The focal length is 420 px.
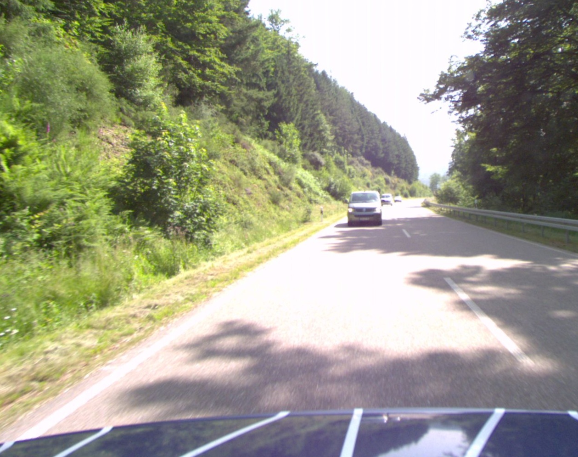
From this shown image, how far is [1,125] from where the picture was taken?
10.7 metres

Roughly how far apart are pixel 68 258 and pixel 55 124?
6410 millimetres

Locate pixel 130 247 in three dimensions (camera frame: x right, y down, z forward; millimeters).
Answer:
(-3356, 380, 10098)

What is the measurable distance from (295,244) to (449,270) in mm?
7272

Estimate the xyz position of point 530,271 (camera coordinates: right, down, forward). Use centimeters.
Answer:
(528, 93, 835)

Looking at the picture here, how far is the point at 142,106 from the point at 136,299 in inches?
690

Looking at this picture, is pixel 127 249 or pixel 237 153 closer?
pixel 127 249

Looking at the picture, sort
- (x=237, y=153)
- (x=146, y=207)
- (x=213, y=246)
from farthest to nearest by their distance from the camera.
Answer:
1. (x=237, y=153)
2. (x=213, y=246)
3. (x=146, y=207)

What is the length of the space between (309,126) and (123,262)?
60.0 metres

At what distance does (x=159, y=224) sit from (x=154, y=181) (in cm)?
114

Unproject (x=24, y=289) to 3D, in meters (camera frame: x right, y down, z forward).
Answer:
(-3.93, 0.90, 7.32)

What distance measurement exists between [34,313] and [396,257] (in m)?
7.84

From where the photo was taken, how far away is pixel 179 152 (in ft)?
37.9

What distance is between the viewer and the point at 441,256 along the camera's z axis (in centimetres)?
1110

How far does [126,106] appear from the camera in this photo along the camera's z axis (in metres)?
21.8

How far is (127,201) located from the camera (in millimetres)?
10974

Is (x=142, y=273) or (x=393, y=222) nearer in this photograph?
(x=142, y=273)

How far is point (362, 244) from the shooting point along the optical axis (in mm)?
14449

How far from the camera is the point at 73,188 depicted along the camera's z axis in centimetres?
1007

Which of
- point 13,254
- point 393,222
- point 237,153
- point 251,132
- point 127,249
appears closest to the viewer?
point 13,254

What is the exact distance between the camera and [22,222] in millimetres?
8351

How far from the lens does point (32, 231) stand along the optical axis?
318 inches

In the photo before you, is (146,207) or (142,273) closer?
(142,273)
